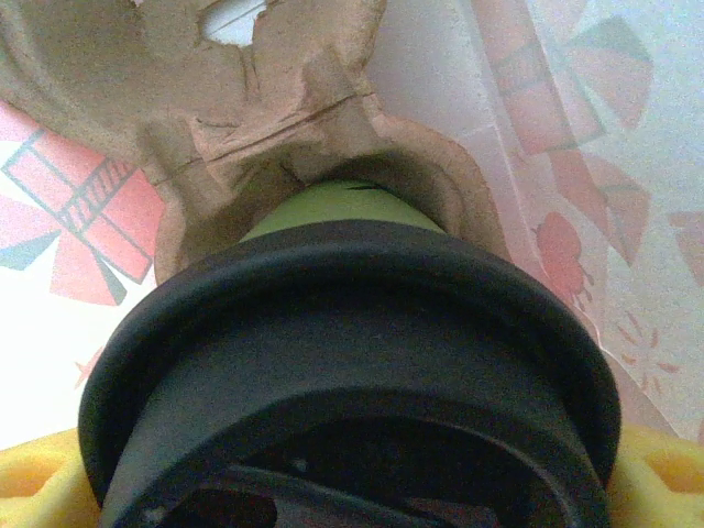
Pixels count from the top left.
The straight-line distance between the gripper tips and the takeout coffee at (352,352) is 0.049 metres.
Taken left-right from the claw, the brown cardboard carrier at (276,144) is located 0.021 metres left.
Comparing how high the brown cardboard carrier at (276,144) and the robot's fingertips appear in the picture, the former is higher.
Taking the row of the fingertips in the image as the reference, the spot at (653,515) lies below it.
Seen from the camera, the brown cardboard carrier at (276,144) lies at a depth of 0.118 metres.
